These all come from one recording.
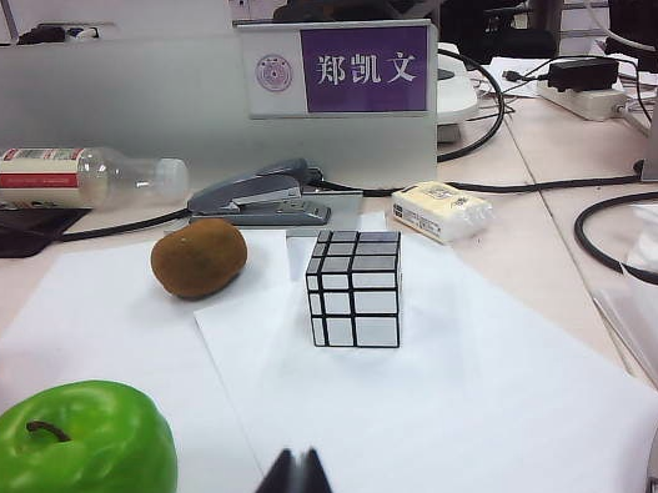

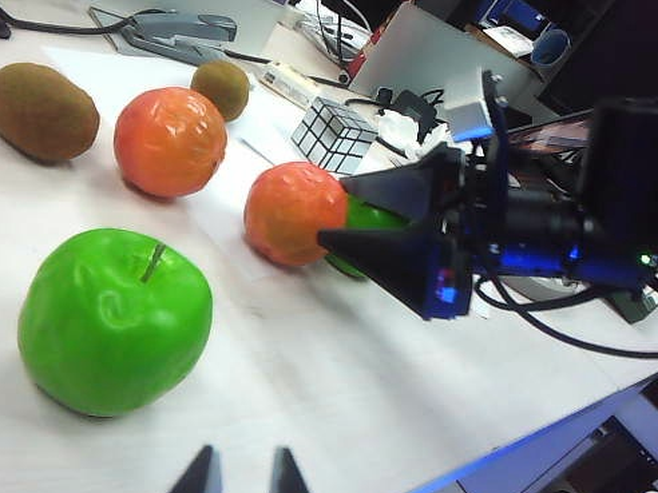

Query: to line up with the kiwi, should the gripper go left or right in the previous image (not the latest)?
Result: Left
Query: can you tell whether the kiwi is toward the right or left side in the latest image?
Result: Left
